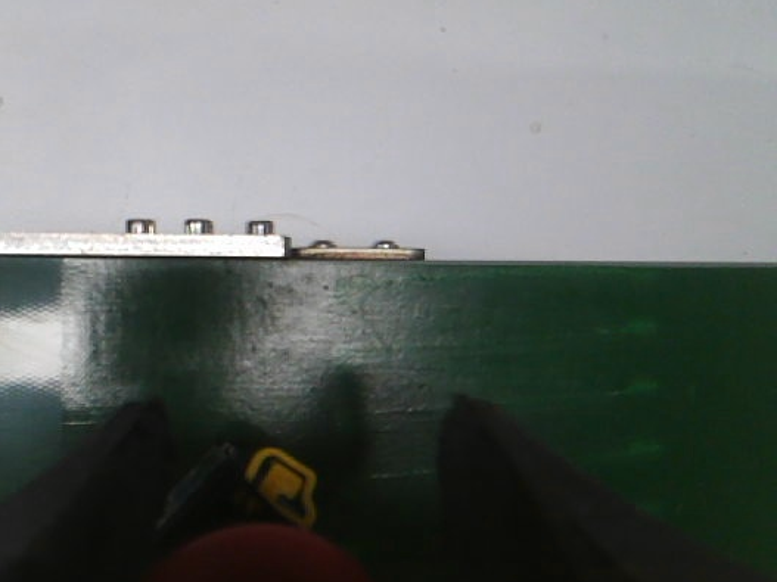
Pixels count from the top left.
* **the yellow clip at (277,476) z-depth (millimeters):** 164
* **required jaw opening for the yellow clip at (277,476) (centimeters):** 1.2
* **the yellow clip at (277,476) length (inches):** 0.7
